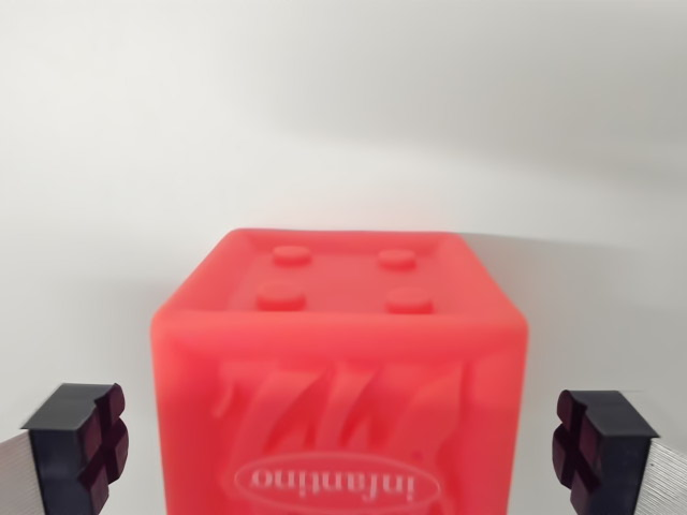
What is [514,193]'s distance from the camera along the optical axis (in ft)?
0.406

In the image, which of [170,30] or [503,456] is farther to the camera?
[170,30]

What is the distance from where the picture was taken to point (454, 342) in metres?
0.079

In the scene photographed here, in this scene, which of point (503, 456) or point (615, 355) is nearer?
point (503, 456)

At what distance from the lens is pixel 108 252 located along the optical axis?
128 mm

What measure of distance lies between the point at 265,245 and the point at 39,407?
51mm

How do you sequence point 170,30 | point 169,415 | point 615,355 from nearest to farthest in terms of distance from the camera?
1. point 169,415
2. point 170,30
3. point 615,355

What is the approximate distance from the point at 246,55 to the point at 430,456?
87 millimetres

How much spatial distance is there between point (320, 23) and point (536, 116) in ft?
0.165

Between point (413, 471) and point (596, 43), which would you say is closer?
point (413, 471)

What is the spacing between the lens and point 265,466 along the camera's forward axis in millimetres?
83

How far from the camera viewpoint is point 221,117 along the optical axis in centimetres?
11.9

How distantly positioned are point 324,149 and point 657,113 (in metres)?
0.073

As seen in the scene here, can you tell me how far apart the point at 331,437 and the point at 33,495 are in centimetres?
4.8

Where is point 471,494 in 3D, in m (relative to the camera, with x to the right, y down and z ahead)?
(0.019, 0.037, 0.086)

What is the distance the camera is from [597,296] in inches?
5.15

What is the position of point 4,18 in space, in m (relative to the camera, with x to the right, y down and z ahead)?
(-0.072, -0.050, 0.113)

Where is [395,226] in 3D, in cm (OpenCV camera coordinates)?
(1.0, -0.7, 12.6)

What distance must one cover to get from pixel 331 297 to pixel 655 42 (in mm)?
88

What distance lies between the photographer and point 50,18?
0.113 meters

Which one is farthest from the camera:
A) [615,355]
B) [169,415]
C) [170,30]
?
[615,355]

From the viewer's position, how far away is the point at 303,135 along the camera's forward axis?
0.120 meters

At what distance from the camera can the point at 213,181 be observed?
12.3 centimetres
